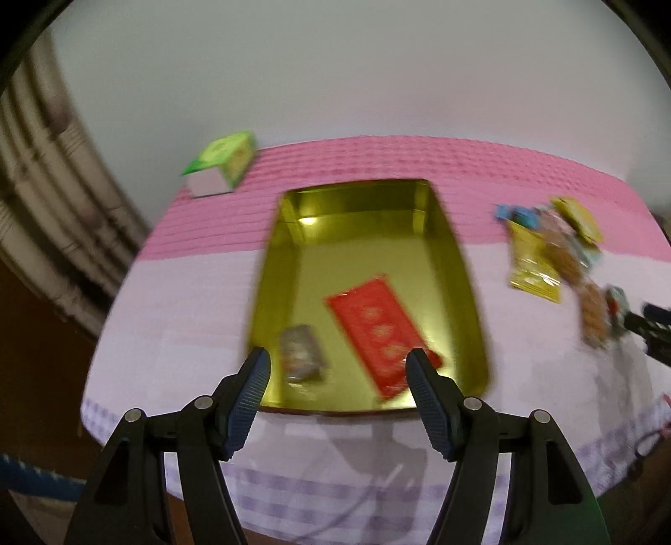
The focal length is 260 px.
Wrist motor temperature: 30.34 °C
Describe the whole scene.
A gold-coloured tray holding a red packet and a small wrapped item sits on a table with a pink and white cloth. A green and white box stands at the back left, and a cluster of small wrapped items lies on the right. Black gripper fingers reach in from the bottom, and a curtain hangs at the left.

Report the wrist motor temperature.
30.34 °C

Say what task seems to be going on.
Probably sorting small packaged items into a tray

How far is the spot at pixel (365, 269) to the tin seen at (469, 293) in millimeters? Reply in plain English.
As the crow flies, the spot at pixel (365, 269) to the tin seen at (469, 293) is 110 mm.

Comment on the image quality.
Slightly blurry, with wide-angle distortion

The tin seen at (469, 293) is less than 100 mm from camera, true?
No.

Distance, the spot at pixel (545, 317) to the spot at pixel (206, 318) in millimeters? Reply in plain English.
The vector from the spot at pixel (545, 317) to the spot at pixel (206, 318) has a length of 364 mm.

